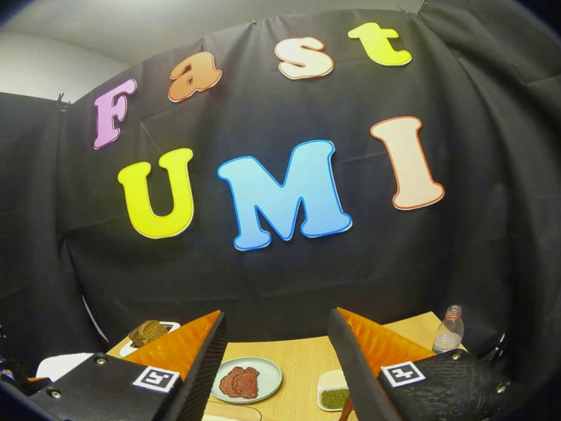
What is the distance between the surface at column 396, row 117 and the surface at column 116, row 274, measured point to point? Answer in centimeters.
=> 114.6 cm
What is the distance between the surface at column 289, row 392 and the surface at column 165, row 129, measured point to point? Answer in centimeters.
=> 95.5 cm
What is the distance between the surface at column 406, row 234 and the surface at column 310, row 40, measured point to point? Answer in centimeters.
=> 81.5 cm
What's the camera depth reading for the surface at column 116, row 274? Answer in centimeters.
=> 73.6 cm
Which is closest to the camera between the surface at column 406, row 234 and the surface at column 289, row 392?
=> the surface at column 289, row 392
What's the distance from my viewpoint to the surface at column 371, row 107? Answer in centimeters.
=> 62.4 cm
Range to the surface at column 396, row 117? Answer in centimeters.
=> 60.6 cm
